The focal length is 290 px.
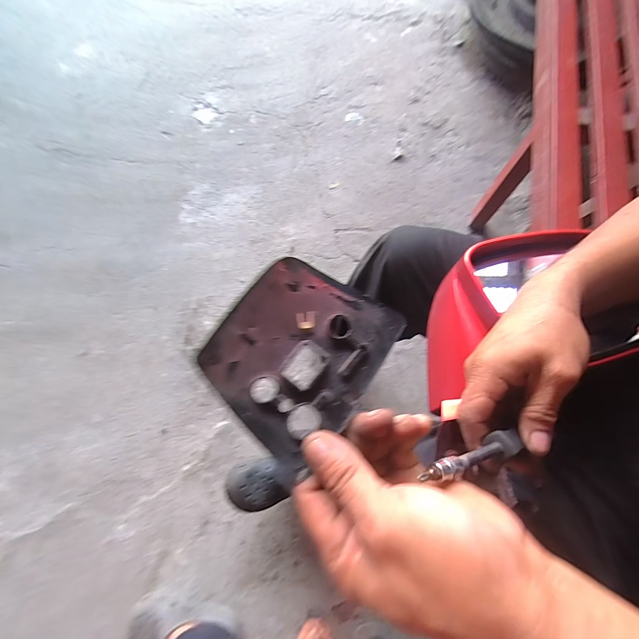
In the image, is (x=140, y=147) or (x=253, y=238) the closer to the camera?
(x=253, y=238)

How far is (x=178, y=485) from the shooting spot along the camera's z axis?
814mm

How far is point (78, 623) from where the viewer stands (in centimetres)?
71.9

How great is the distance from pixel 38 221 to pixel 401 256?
4.675ft

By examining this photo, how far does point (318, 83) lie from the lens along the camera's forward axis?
1380mm

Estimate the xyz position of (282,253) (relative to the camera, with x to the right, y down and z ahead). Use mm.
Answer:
(-132, -239, 1054)

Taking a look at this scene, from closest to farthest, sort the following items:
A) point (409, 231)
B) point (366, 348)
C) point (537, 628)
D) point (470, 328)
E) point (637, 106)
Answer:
point (537, 628) → point (366, 348) → point (470, 328) → point (409, 231) → point (637, 106)

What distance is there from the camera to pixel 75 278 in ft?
3.421

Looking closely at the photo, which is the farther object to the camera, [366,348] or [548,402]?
[548,402]

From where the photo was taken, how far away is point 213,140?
1.240 meters

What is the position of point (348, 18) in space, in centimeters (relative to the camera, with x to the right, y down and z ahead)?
(16.9, -173.0, 167.4)

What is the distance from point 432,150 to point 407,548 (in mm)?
1402

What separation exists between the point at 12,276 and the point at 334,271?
1.167 metres

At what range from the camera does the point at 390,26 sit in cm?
165.0

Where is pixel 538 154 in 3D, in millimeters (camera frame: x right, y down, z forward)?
(519, -391, 688)

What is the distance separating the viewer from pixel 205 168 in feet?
3.915

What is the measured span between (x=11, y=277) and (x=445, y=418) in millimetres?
1473

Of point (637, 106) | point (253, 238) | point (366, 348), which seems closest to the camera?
point (366, 348)

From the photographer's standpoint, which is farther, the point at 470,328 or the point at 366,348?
the point at 470,328

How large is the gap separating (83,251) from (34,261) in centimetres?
17.8

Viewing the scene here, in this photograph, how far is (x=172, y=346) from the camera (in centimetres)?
95.1

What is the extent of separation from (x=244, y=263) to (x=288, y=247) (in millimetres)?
167

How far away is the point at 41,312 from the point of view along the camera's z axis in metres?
0.999
